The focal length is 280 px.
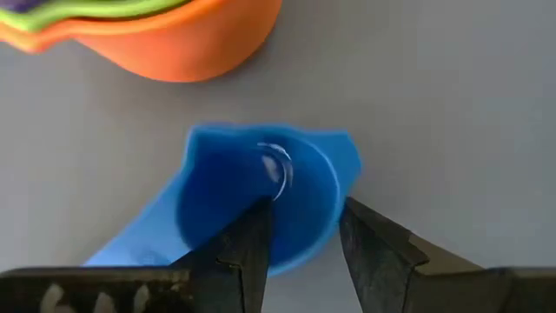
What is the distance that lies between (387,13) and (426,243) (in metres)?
0.091

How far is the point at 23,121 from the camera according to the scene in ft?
0.361

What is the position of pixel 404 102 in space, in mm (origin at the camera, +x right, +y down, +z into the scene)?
(48, -22, 109)

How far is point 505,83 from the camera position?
0.359 feet

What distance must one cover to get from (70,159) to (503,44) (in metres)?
0.176

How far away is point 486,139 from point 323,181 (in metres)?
0.071

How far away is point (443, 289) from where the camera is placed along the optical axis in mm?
48

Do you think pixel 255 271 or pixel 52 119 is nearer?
pixel 255 271

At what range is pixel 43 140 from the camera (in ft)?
0.359

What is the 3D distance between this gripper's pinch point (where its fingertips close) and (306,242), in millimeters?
22

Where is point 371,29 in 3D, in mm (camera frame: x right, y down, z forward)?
(36, -52, 112)

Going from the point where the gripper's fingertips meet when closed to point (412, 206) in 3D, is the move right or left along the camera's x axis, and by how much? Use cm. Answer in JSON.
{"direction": "right", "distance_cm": 4.0}

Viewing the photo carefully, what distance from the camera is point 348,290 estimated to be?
0.340 ft

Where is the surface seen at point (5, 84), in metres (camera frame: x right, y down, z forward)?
(-0.110, -0.030, 0.111)

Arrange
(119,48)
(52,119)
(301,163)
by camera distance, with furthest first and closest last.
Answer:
(52,119), (301,163), (119,48)

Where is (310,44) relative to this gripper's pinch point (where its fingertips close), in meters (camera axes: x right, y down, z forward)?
(0.002, -0.065, 0.002)

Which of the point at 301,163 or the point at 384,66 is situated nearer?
the point at 301,163

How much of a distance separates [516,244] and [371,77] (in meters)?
0.083

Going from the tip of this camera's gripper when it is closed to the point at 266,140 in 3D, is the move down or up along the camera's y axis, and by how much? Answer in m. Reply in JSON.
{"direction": "up", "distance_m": 0.025}

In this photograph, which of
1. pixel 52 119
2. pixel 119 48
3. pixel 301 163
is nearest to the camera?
pixel 119 48

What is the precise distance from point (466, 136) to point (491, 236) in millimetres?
39

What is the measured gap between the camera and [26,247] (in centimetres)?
10.6

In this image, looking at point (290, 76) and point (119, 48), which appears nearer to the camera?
point (119, 48)

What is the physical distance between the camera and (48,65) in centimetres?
11.2

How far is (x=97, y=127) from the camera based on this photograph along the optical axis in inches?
4.31

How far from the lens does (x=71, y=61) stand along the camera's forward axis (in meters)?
0.112

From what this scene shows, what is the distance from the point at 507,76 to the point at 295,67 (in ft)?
0.274
